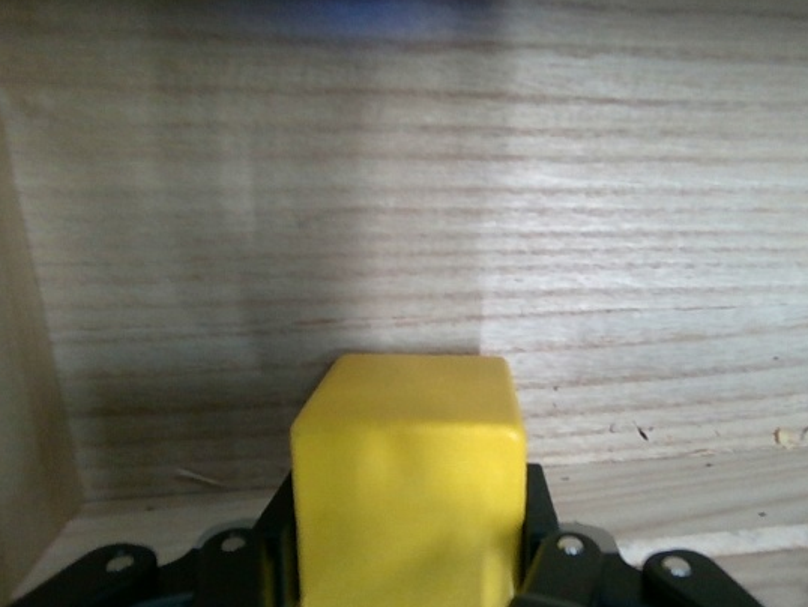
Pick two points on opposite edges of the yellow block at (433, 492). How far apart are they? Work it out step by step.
Physical size ≈ 5.0 cm
Edges: (295, 492), (524, 492)
Size in the image = 524 - 295 = 229 px
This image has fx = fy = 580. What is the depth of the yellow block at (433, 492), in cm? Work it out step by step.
Depth = focal length × physical size / size in the image = 580 × 5.0 / 229 = 12.7 cm
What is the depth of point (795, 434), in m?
0.204
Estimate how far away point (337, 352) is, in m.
0.175
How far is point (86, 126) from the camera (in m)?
0.151
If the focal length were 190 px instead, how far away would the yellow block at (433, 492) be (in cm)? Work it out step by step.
Depth = focal length × physical size / size in the image = 190 × 5.0 / 229 = 4.1 cm
